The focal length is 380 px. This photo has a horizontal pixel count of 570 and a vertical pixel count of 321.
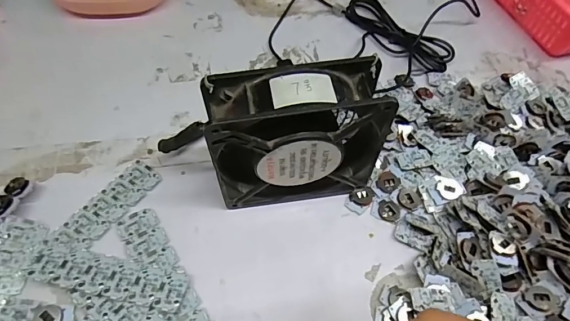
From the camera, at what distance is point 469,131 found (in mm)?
357

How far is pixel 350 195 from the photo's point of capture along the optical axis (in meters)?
0.328

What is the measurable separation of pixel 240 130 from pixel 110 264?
0.482ft

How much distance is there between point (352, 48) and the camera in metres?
0.426

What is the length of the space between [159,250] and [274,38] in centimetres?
26.5

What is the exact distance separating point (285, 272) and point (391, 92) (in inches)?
8.41

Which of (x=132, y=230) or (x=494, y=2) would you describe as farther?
(x=494, y=2)

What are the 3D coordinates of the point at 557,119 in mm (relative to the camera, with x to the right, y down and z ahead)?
(263, -39, 366)

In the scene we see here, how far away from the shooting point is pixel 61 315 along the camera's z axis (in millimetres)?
263

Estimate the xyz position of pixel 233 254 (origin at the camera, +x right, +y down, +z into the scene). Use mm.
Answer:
(-41, 75, 301)

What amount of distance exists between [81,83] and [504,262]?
16.21 inches

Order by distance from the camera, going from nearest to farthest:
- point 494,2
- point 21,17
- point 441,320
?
point 441,320, point 21,17, point 494,2

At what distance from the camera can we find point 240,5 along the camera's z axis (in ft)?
1.502

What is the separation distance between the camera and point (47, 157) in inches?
13.23

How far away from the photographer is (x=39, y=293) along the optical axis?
27.6 centimetres

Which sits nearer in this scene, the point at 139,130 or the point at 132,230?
the point at 132,230

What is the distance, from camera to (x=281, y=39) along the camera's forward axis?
17.00 inches

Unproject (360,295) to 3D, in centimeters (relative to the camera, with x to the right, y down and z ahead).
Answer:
(5.8, 10.3, 28.9)

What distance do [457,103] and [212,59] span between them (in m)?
0.256

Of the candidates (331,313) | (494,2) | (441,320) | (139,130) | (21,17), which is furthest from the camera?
(494,2)

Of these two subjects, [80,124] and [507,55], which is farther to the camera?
[507,55]

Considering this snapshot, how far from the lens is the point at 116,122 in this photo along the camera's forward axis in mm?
362

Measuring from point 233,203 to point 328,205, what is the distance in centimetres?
8.1
